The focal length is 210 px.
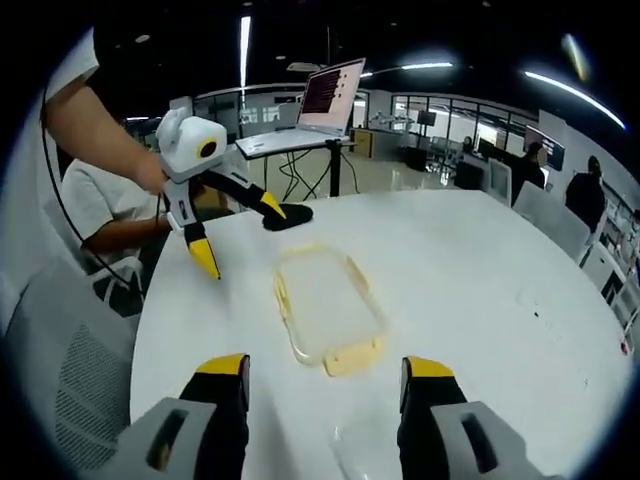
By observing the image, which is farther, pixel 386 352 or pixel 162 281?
pixel 162 281

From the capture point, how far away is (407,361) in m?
0.096

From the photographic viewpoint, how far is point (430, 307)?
0.804 ft

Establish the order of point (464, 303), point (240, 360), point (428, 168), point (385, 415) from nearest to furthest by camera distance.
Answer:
point (240, 360) → point (385, 415) → point (464, 303) → point (428, 168)

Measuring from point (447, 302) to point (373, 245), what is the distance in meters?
0.159

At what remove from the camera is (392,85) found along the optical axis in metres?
4.072

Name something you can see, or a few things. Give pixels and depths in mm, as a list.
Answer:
- yellow latch [352,355]: 196 mm
- container [325,305]: 252 mm
- laptop [325,95]: 495 mm

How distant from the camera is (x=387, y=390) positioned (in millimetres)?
165

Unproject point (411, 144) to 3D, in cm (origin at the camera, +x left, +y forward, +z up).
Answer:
(-192.9, 376.4, 238.1)

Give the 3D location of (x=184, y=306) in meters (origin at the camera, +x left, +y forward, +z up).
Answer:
(0.189, 0.240, -0.070)

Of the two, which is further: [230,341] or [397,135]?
[397,135]

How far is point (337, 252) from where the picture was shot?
338mm

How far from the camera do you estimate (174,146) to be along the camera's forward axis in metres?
0.165

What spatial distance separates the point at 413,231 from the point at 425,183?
10.428ft

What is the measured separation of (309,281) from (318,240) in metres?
0.103

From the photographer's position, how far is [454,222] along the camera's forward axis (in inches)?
17.48

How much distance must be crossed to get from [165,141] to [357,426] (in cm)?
34.0

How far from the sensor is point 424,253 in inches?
13.36
